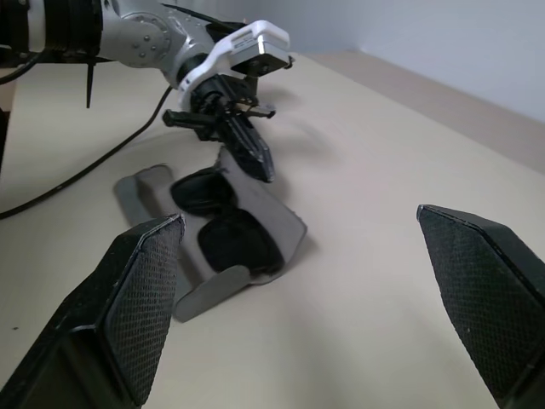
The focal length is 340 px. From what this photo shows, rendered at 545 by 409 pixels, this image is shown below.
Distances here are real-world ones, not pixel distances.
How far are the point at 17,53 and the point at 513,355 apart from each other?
33.8 centimetres

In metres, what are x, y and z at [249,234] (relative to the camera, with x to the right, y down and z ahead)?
(-0.014, 0.024, 0.259)

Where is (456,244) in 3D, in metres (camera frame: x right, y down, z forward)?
(0.046, 0.010, 0.082)

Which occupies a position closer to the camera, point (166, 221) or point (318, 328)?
point (166, 221)

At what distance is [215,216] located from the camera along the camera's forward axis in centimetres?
28.2

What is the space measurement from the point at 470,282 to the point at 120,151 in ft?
1.21

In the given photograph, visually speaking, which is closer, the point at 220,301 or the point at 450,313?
the point at 450,313

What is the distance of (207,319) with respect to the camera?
21.4 centimetres

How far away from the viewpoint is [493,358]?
6.8 cm

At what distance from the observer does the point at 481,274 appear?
72 millimetres

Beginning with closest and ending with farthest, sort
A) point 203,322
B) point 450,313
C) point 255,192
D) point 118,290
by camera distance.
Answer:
point 118,290, point 450,313, point 203,322, point 255,192

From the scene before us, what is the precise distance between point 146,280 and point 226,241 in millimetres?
181

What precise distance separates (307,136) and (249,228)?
22.0 cm

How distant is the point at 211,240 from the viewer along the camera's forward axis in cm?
25.3

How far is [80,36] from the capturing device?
268 millimetres

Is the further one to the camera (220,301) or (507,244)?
(220,301)

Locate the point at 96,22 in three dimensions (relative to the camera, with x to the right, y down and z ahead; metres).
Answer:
(-0.138, -0.147, 0.268)

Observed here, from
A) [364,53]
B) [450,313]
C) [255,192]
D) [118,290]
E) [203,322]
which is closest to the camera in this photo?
[118,290]

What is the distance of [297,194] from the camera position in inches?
13.35

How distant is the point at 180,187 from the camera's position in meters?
0.30

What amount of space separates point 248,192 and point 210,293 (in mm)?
105

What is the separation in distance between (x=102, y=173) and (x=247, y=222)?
0.17 meters

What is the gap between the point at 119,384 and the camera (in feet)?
0.20
